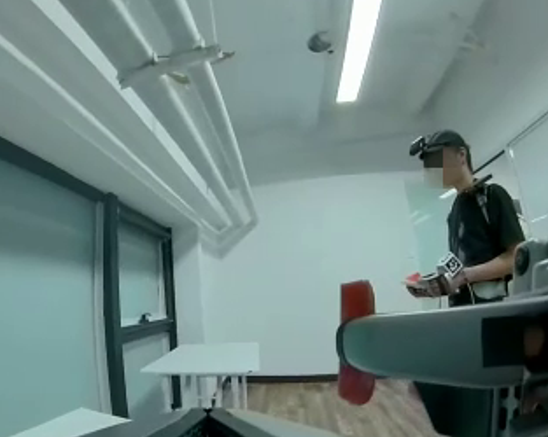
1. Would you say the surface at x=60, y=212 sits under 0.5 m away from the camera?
no
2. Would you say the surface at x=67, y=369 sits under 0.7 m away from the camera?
no
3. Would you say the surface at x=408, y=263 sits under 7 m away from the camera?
yes
